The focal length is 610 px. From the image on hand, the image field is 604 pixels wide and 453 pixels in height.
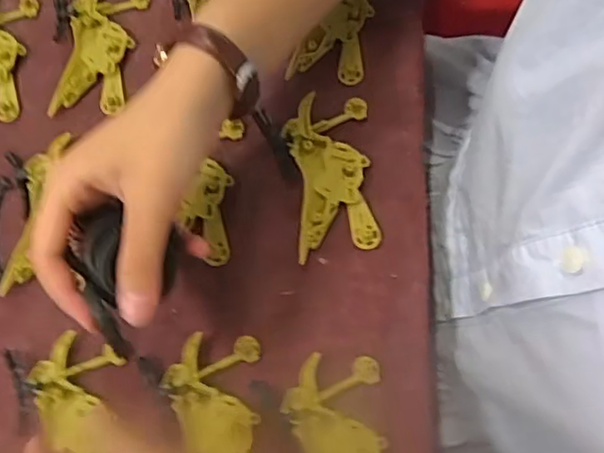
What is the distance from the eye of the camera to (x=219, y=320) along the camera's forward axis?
36.0 centimetres

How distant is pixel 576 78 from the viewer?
0.246m

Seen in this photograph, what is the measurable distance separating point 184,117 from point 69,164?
0.057 m

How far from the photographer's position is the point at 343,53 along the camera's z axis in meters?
0.403

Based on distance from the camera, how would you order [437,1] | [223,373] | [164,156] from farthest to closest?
[437,1] > [223,373] > [164,156]

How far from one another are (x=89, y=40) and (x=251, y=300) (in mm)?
216

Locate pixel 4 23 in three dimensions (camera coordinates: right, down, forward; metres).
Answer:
(-0.218, -0.149, 0.413)

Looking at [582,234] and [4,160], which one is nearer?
[582,234]

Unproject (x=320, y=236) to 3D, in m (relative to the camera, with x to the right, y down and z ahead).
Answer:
(0.009, 0.005, 0.372)

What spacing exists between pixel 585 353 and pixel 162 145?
7.70 inches

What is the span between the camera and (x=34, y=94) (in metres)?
0.406

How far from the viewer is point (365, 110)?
39.1 centimetres

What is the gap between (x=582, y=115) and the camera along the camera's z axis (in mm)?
246

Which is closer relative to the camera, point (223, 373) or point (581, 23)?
point (581, 23)

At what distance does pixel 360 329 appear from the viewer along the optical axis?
361 mm

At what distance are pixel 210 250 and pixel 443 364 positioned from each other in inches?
6.73

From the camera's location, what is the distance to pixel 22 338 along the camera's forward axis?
35.3cm

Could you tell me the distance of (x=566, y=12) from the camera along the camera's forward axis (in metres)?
0.254

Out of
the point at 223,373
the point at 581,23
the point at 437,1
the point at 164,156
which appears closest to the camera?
the point at 581,23

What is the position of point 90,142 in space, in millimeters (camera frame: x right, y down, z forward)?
(-99, -39, 271)

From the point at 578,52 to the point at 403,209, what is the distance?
0.153 meters

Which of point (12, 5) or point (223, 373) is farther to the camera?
point (12, 5)

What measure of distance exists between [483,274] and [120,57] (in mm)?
272
